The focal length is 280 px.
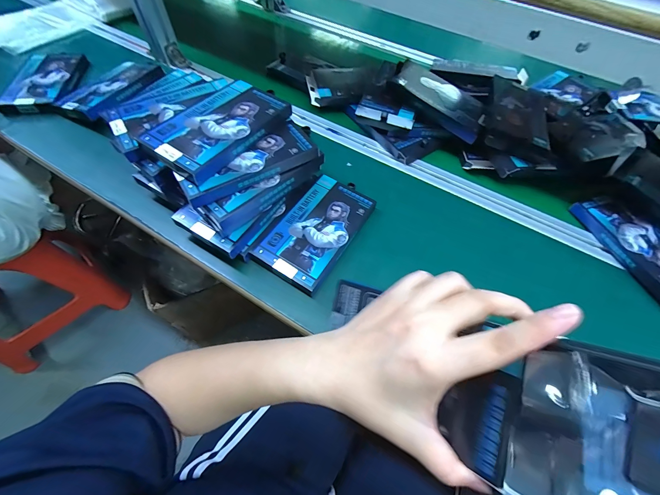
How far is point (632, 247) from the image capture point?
0.371 meters

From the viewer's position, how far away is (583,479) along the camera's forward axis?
14.8 centimetres

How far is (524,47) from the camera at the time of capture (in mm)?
301

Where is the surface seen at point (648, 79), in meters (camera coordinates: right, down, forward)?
(0.303, -0.160, 0.269)

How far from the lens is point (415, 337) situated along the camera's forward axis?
0.576 ft

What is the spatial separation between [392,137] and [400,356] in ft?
1.272

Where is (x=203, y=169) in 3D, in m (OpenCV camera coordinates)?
(-0.135, -0.083, 0.301)

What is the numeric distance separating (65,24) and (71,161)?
0.288 m

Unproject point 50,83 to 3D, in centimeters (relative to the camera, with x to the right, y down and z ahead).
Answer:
(-50.7, -29.8, 51.2)

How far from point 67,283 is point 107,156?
55.3 cm

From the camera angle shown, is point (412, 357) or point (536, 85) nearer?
point (412, 357)

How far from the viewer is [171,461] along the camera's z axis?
23.0 centimetres

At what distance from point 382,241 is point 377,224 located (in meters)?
0.026

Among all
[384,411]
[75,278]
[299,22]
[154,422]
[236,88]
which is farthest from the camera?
[75,278]

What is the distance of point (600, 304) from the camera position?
34.8 centimetres

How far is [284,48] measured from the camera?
2.574ft

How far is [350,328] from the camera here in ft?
0.700

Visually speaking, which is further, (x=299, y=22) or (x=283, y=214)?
(x=299, y=22)

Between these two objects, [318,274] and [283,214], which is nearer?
[318,274]

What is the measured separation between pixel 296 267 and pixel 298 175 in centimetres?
11.9

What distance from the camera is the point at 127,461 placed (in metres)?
0.196

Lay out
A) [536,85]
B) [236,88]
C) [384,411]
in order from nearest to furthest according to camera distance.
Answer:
[384,411] → [236,88] → [536,85]

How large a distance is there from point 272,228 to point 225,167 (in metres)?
0.094
